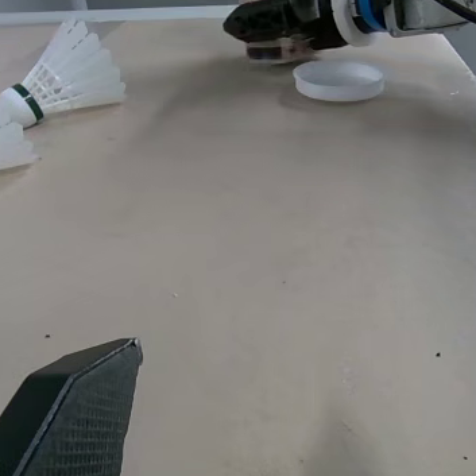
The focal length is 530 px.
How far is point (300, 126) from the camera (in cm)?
34.7
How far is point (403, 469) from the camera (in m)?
0.15
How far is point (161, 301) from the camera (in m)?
0.21
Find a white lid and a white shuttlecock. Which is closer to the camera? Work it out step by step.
White lid: pixel (329, 80), depth ≈ 38.8 cm
White shuttlecock: pixel (74, 76), depth ≈ 35.2 cm
Depths: 35.2 < 38.8
Answer: white shuttlecock
